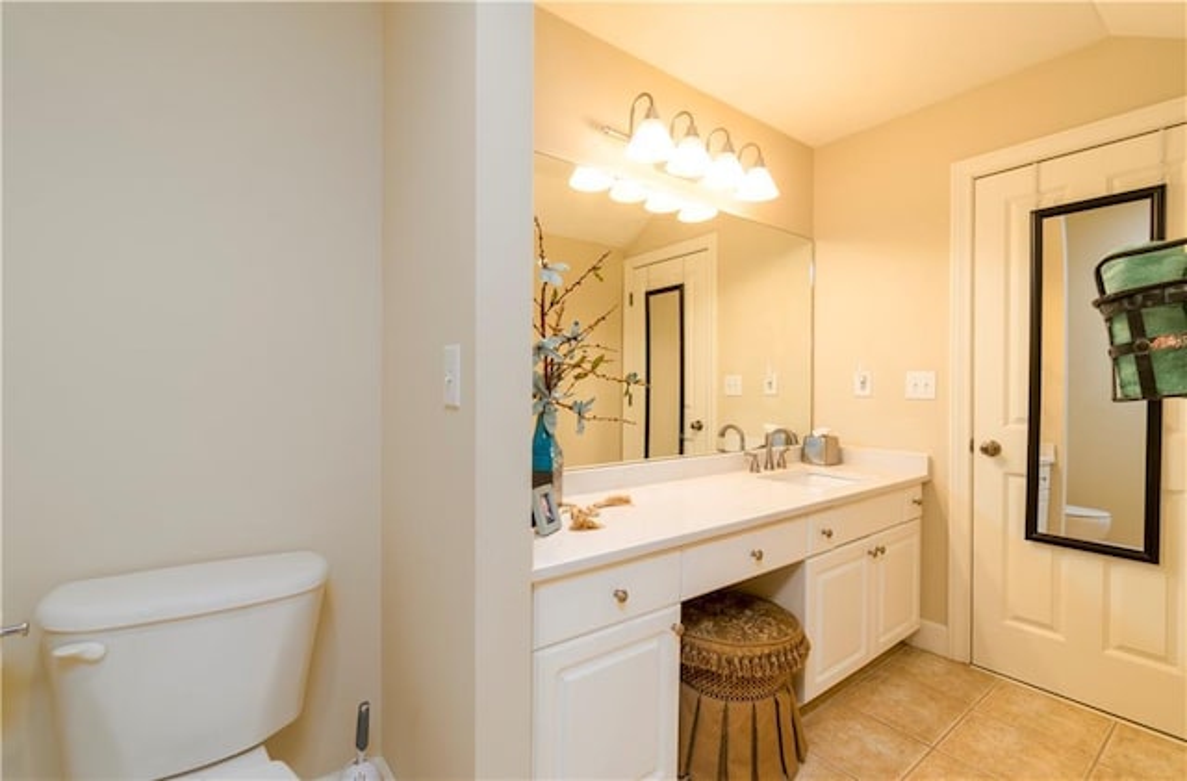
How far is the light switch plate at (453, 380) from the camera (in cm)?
102.4
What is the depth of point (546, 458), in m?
1.39
